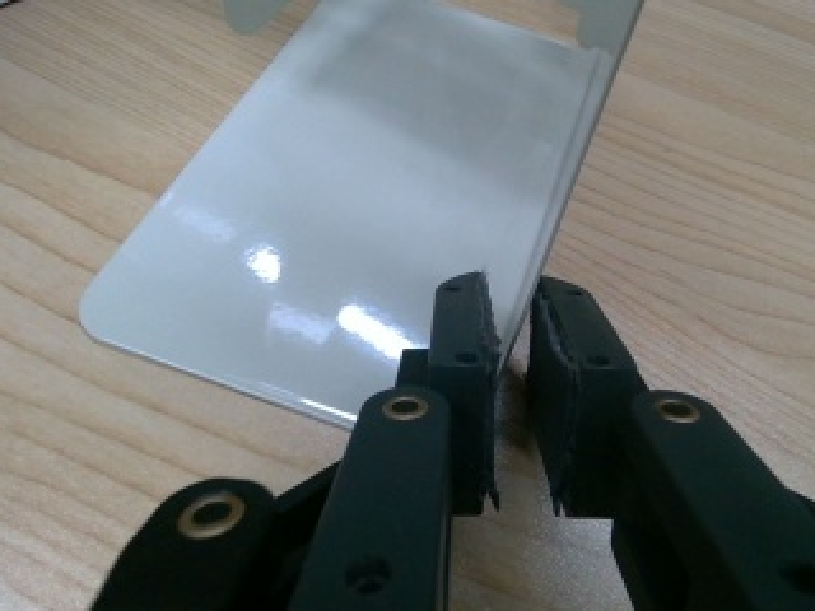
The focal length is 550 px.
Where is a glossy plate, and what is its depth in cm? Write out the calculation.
Pixel: (375, 184)
Edges: (228, 117), (552, 240)
Apparent span = √((552 − 228)² + (240 − 117)²) = 347 px
Real span ≈ 9.0 cm
Distance = focal length × real span / apparent span = 550 × 9.0 / 347 = 14.3 cm
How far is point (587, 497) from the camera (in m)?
0.08
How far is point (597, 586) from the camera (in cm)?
9.6
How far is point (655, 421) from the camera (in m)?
0.07
